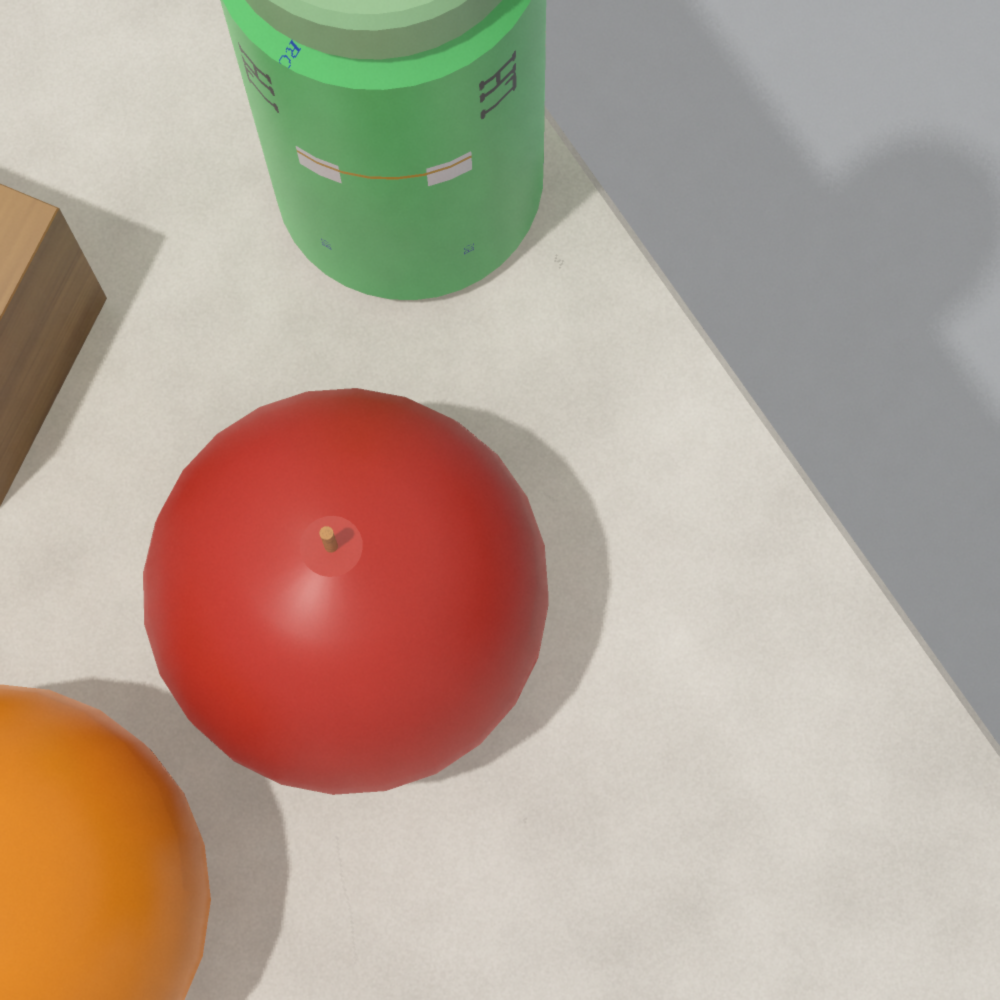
range the point at <14, 349> to the point at <121, 951> (inches):
5
3D dist the point at <292, 489> to the point at <725, 375> (inches):
5
camera depth of the point at <351, 299> (inches):
20
camera-to-point at <14, 349> distance (inches):
18
estimated depth of the point at <121, 951> (inches):
16
the point at <173, 473> range from camera (inches):
20
viewer distance to the point at <292, 489> (inches):
17
distance between the point at <415, 265> and the point at <173, 473> (inches):
3
